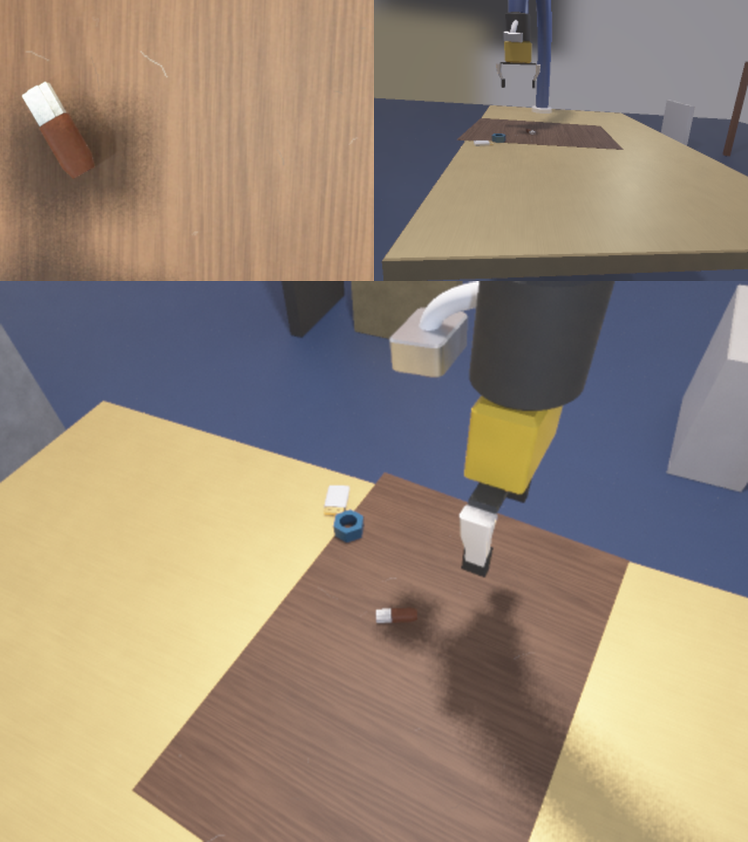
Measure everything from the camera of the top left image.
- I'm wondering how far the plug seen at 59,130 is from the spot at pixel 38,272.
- 6.6 centimetres or so.
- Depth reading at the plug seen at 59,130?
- It's about 24.5 centimetres away.
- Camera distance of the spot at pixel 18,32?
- It's about 25.6 centimetres away.
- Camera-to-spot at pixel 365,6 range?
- I'd estimate 25.2 centimetres.
